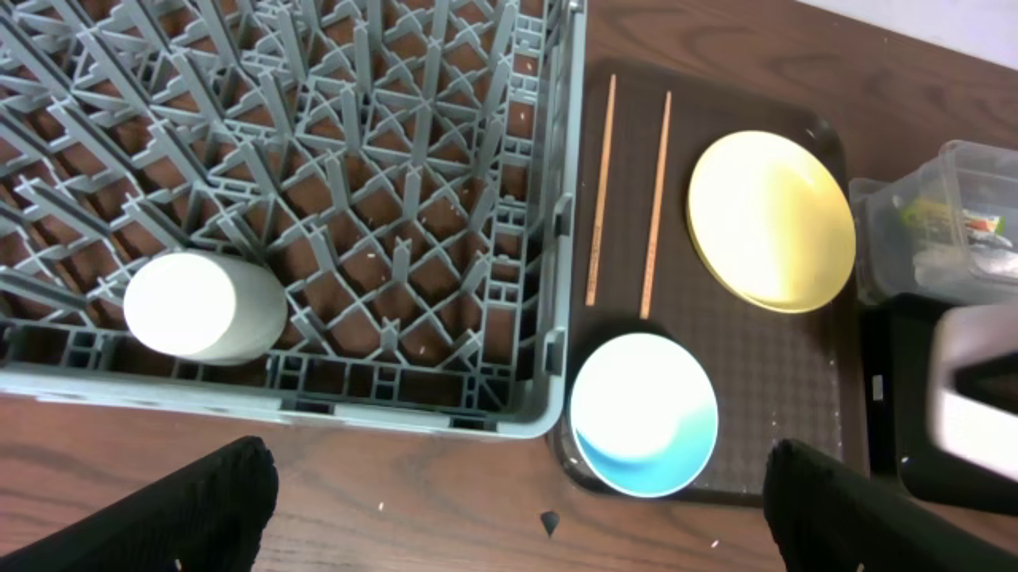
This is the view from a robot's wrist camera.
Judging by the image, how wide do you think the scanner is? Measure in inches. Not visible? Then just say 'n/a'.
n/a

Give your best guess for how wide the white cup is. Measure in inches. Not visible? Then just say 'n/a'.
2.4 inches

